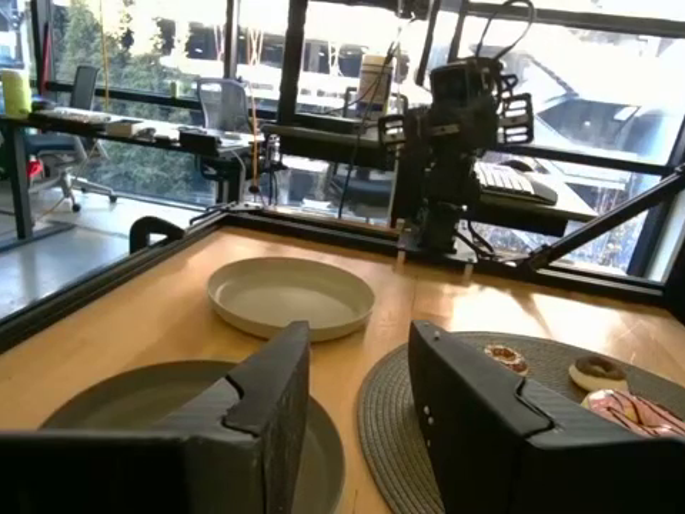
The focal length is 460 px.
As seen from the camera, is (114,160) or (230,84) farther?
(114,160)

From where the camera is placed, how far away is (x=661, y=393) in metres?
0.466

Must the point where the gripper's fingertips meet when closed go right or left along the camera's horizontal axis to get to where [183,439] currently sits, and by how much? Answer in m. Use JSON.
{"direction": "left", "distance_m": 0.017}

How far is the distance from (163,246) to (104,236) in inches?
117.89

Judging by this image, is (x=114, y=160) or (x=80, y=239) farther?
(x=114, y=160)

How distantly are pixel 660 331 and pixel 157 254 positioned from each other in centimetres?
66.6

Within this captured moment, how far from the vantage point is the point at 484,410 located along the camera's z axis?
0.070m

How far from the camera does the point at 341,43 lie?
2.561 metres

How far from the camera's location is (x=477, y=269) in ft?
2.407

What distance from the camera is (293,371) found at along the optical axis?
76 millimetres

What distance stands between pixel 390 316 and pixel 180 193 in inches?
136.14

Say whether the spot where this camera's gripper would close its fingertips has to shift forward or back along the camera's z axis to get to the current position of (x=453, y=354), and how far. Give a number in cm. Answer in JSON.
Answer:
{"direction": "back", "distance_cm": 2.4}

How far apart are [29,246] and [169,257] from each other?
289.7 centimetres

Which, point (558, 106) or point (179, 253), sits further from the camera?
point (558, 106)

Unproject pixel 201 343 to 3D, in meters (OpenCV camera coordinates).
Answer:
(-0.134, 0.082, 0.434)

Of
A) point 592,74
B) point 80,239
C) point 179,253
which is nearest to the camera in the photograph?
point 179,253

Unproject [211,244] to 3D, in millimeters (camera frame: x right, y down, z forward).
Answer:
(-201, -18, 701)

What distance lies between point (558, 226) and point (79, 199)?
3.913 meters

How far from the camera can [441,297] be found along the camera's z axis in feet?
2.036

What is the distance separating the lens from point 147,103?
3305 millimetres

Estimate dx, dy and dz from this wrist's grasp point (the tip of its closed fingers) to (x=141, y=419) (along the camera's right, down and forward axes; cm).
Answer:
(-14.8, 9.5, 21.1)

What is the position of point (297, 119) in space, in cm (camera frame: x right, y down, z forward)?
(-12.8, -38.6, 129.6)

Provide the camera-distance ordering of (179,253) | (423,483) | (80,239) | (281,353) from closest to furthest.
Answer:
(281,353) < (423,483) < (179,253) < (80,239)

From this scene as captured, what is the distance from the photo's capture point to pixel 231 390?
68 millimetres

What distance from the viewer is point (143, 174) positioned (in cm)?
368.4

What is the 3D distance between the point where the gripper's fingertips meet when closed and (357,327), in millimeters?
384

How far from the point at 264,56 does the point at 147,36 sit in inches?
34.34
